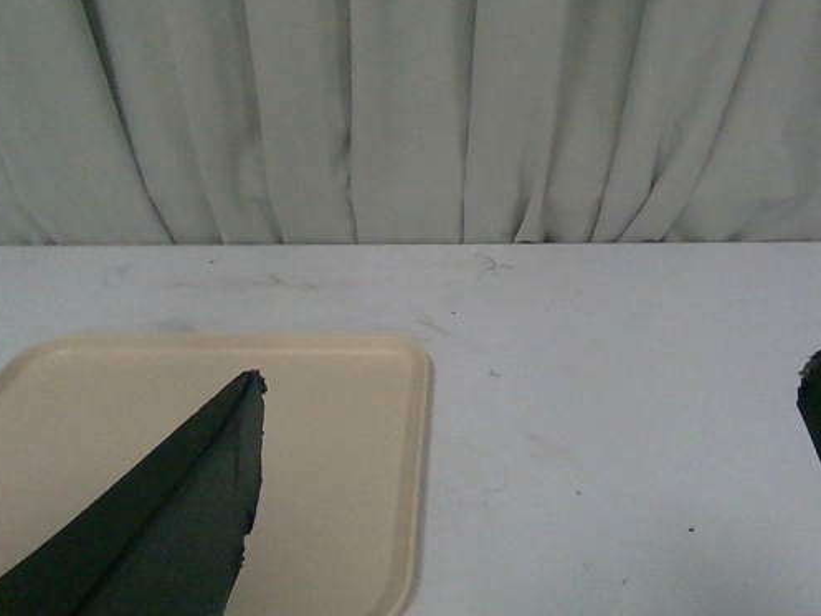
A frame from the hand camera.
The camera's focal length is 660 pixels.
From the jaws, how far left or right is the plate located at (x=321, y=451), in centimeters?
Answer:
left 9.1
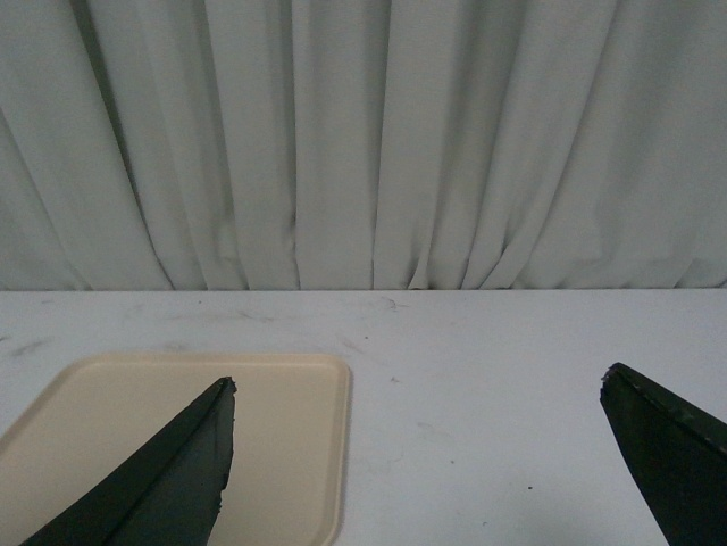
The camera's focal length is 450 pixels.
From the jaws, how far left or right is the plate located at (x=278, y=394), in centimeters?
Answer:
left 9.5
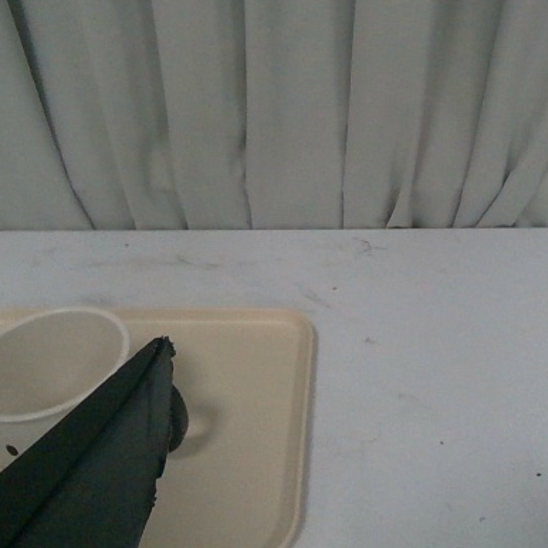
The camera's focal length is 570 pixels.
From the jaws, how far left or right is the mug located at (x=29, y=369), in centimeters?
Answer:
left 21.6
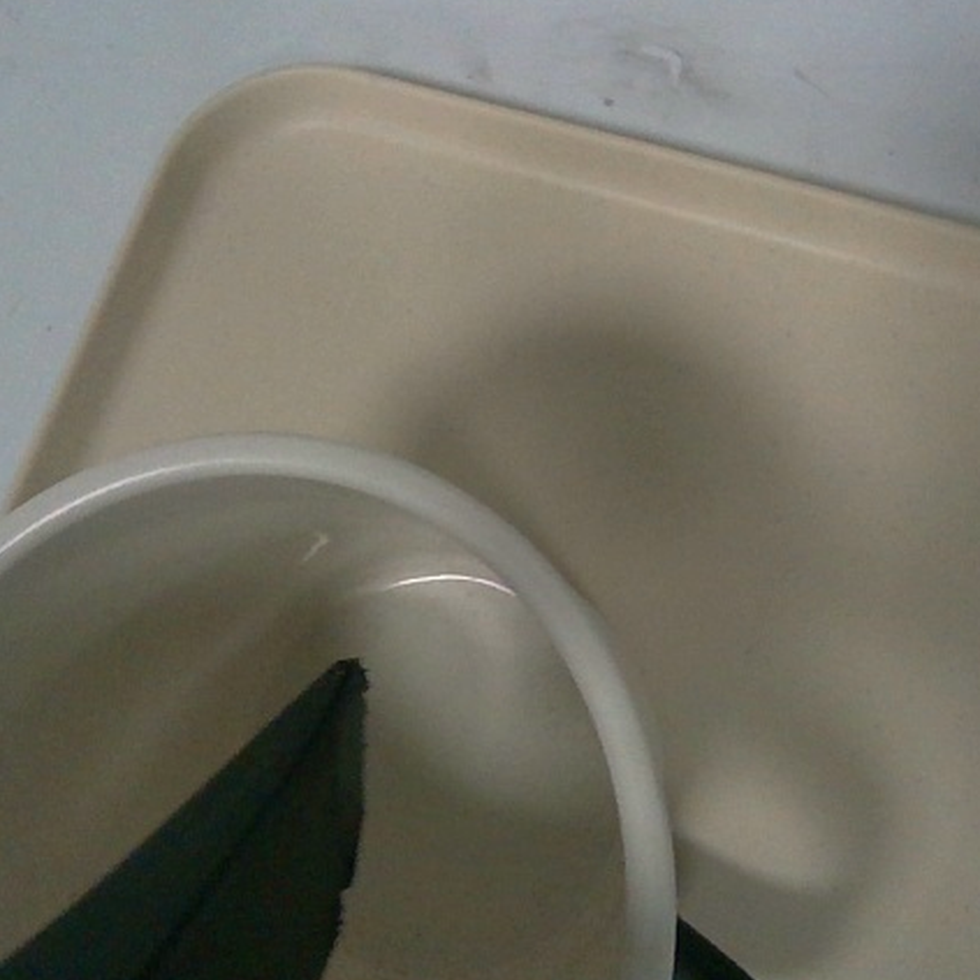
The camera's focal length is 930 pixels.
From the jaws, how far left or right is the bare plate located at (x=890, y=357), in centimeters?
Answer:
right 5.2
